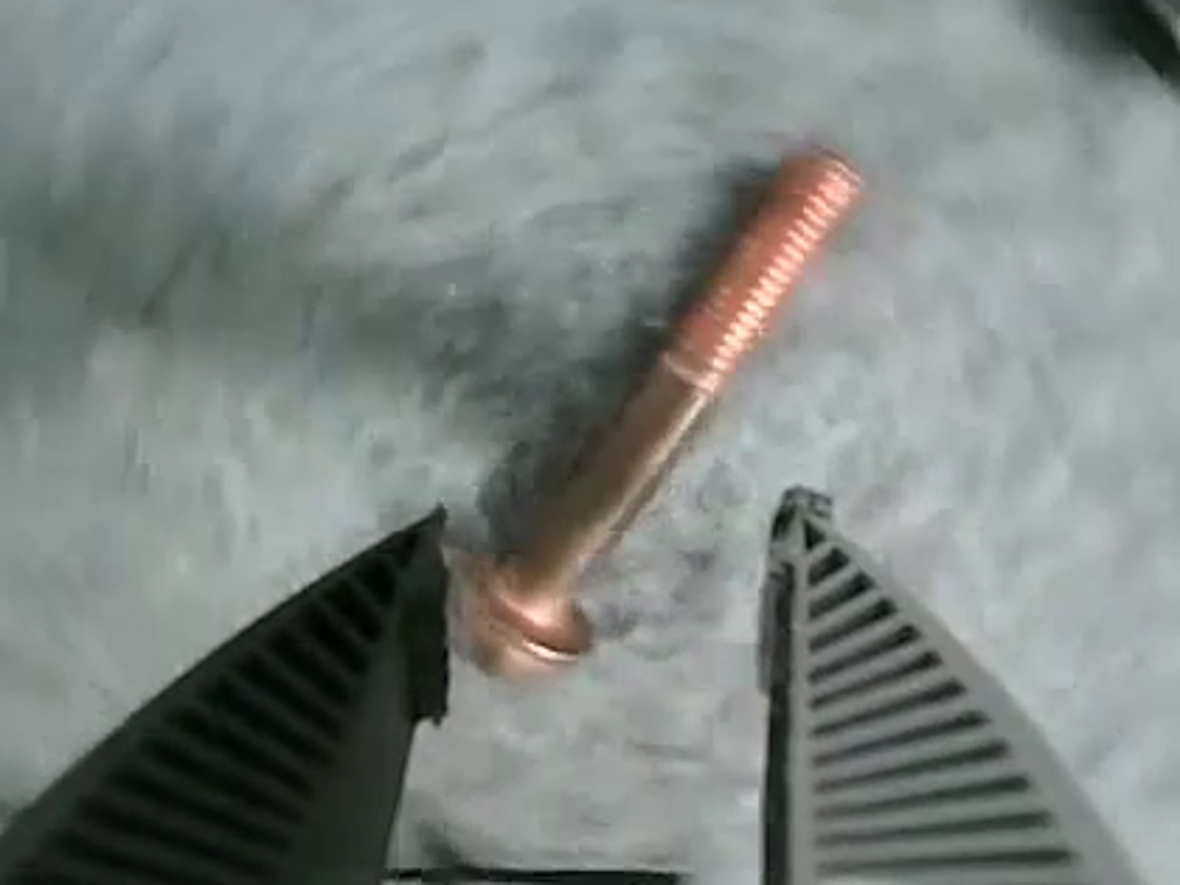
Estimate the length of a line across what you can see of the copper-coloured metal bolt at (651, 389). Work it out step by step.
Physical size ≈ 7.9 cm
Edges: (487, 666), (785, 163)
Apparent size = √((785 − 487)² + (666 − 163)²) = 585 px
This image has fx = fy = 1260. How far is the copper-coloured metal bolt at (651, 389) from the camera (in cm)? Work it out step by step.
Depth = focal length × physical size / apparent size = 1260 × 7.9 / 585 = 17.0 cm
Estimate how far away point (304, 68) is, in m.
0.155
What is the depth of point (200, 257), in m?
0.164
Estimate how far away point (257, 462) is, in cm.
17.2
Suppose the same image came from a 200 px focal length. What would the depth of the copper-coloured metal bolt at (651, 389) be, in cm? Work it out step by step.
Depth = focal length × physical size / apparent size = 200 × 7.9 / 585 = 2.7 cm
